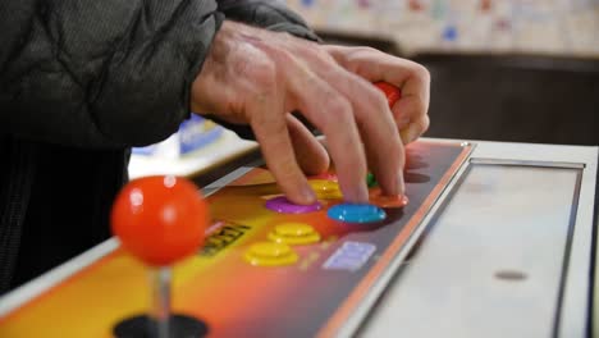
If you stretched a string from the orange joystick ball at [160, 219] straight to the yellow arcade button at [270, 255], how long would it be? Around 14.6 cm.
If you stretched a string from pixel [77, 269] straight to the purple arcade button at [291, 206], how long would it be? Around 15.1 cm.
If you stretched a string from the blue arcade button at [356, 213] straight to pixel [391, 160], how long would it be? Around 4.7 cm.
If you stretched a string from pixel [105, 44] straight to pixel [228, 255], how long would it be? Around 13.1 cm.
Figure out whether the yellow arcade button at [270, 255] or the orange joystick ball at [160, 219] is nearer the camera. It looks like the orange joystick ball is nearer.
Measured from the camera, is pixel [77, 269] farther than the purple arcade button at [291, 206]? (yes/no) no
